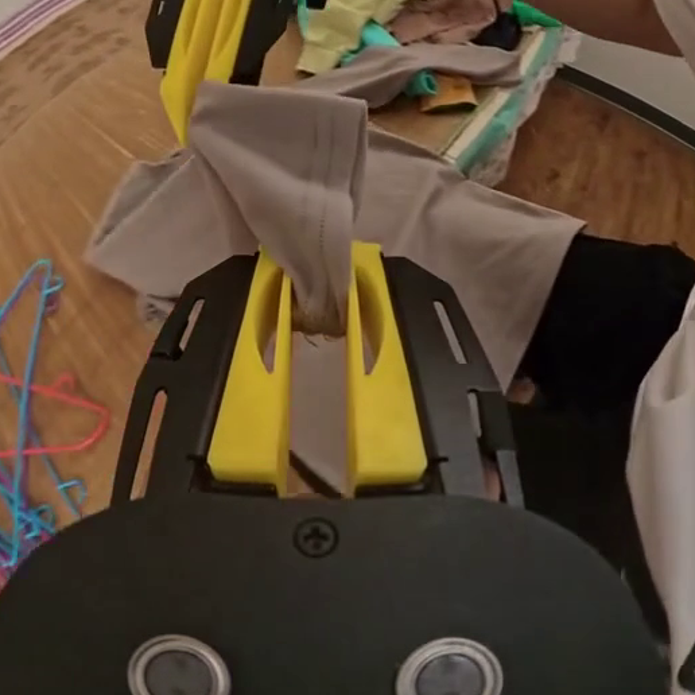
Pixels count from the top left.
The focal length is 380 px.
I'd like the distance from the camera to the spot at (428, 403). approx. 8cm
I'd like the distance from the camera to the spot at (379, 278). approx. 10cm
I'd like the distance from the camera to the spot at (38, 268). approx. 49cm
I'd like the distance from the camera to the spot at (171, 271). approx. 45cm
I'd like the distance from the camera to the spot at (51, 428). approx. 42cm
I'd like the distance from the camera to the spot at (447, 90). approx. 53cm
